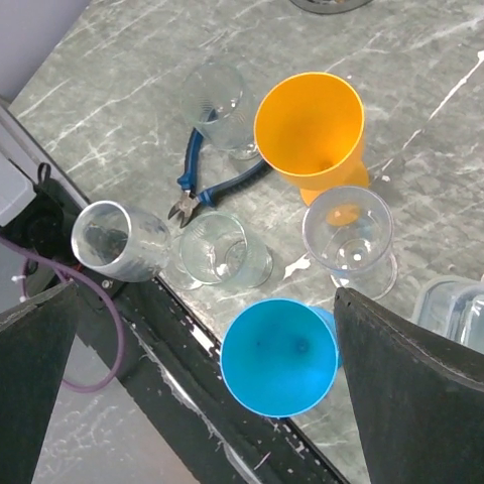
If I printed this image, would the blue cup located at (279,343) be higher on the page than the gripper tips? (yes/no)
No

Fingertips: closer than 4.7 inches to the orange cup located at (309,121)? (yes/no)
No

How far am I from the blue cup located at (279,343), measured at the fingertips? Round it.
Approx. 11 inches

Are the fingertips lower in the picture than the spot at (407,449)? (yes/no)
No

